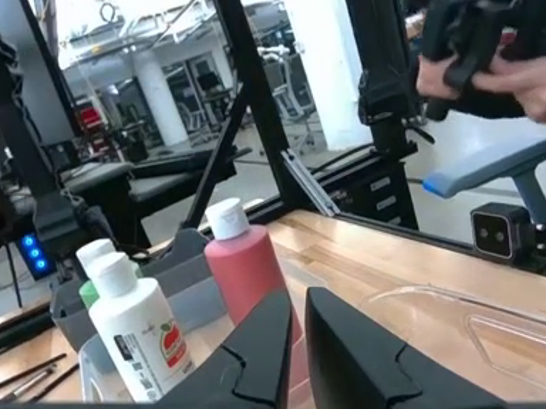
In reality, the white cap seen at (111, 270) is 1 inch wide.
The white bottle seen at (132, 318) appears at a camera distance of 12 inches.
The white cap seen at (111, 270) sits 12 inches from the camera.
